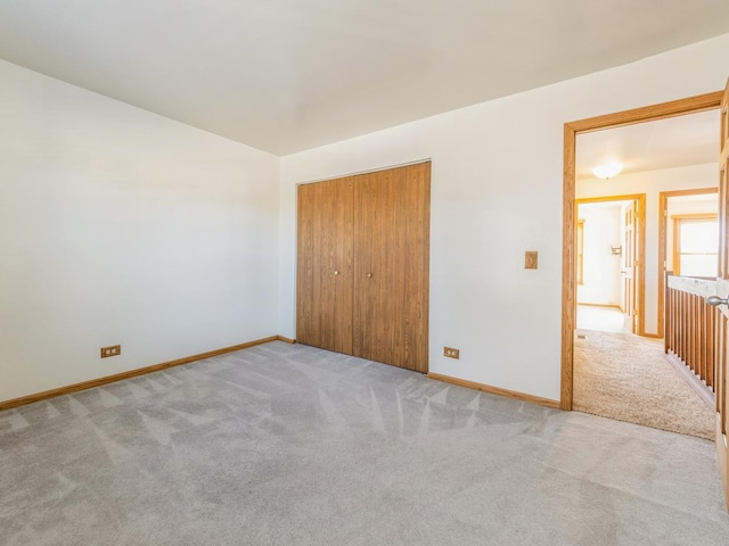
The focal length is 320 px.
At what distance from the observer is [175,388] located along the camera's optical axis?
2.69 meters

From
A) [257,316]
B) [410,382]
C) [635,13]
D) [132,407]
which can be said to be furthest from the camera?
[257,316]

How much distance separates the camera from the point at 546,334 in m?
2.45

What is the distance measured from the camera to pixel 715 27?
1.83m

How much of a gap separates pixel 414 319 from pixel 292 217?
2101mm

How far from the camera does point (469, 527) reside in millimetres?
1326

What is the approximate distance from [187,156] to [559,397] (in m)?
3.98

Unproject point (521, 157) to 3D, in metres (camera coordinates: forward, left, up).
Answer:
(2.54, -1.23, 0.91)

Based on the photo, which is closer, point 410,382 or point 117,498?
point 117,498

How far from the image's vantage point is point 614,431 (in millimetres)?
2076

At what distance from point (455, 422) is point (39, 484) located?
7.41 feet

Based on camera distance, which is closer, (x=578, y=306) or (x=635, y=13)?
(x=635, y=13)

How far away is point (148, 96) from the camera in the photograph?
270 centimetres

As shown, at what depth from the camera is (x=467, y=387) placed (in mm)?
2781

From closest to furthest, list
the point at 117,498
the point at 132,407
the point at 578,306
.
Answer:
the point at 117,498
the point at 132,407
the point at 578,306

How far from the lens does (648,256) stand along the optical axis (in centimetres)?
472

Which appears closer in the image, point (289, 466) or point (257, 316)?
point (289, 466)

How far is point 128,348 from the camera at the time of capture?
9.54 ft

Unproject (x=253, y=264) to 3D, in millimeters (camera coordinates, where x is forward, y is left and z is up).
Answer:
(3994, 1371, 105)

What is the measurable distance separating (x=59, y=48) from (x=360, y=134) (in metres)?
2.37

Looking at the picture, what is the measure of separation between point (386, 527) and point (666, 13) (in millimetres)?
2883

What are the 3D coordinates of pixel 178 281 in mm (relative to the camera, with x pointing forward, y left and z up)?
(3258, 1876, -86)

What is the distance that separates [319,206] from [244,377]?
81.2 inches
